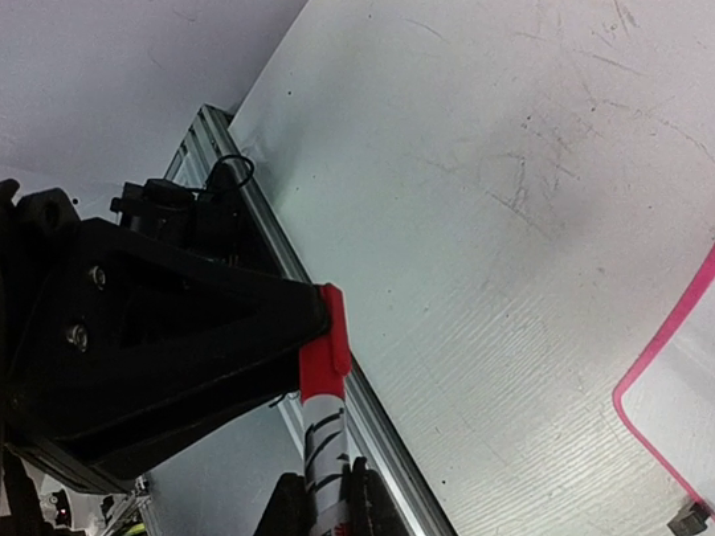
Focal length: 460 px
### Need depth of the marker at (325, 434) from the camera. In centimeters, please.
Depth: 9.5 centimeters.

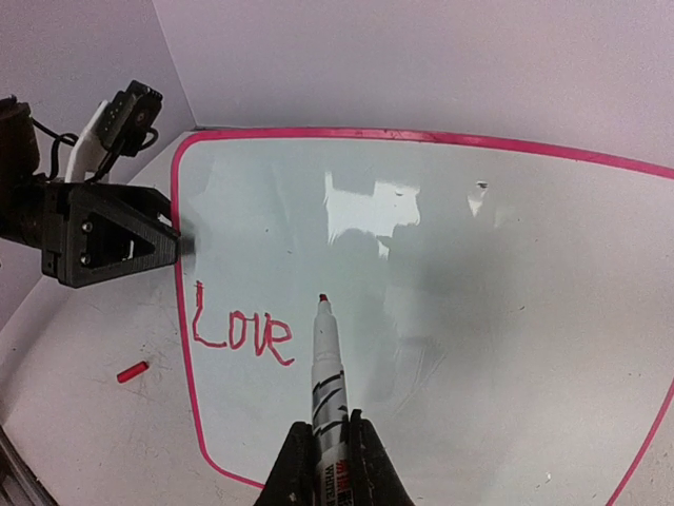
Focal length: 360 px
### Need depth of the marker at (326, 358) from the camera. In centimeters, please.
Depth: 11.0 centimeters.

